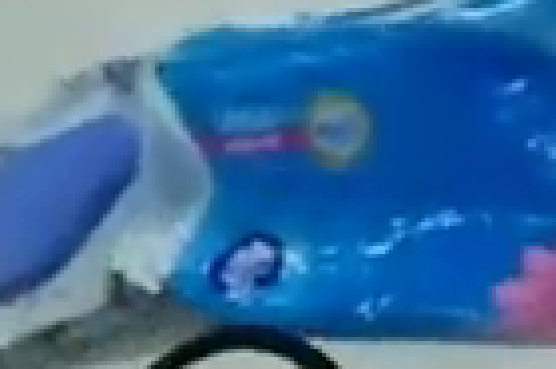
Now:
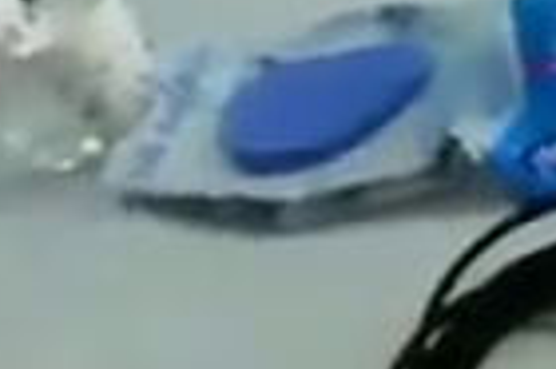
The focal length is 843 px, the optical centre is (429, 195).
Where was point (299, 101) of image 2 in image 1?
[19, 208]
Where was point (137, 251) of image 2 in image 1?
out of view
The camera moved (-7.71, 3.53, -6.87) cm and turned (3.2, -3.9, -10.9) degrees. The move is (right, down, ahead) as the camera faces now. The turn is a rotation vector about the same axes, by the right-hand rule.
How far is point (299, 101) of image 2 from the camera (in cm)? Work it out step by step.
Same point in image 1: (19, 208)
Lens distortion: too large to triangulate
Depth: about 37.4 cm
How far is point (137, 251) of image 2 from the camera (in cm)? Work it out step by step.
Same point in image 1: out of view, so can't triangulate
Depth: about 37.3 cm
